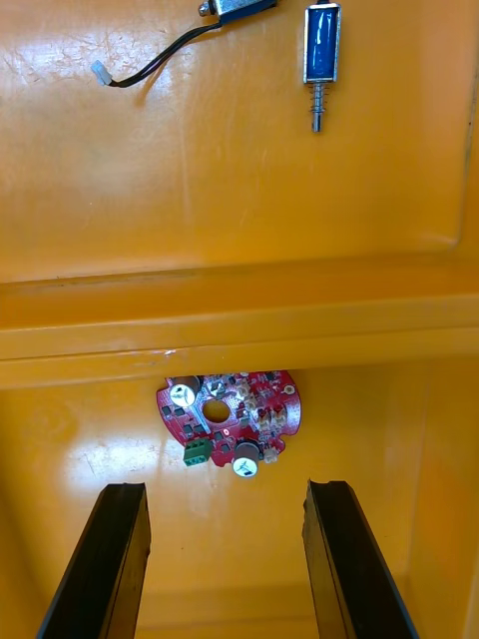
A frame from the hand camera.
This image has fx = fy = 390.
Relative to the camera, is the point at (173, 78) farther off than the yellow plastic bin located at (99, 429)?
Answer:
No
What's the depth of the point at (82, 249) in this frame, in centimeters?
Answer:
22.4 centimeters
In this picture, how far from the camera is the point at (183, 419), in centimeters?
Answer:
25.6 centimeters
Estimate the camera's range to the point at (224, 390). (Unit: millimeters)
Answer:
241 millimeters
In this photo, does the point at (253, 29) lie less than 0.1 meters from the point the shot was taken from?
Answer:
No
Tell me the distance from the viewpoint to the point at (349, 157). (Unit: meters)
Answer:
0.208 meters
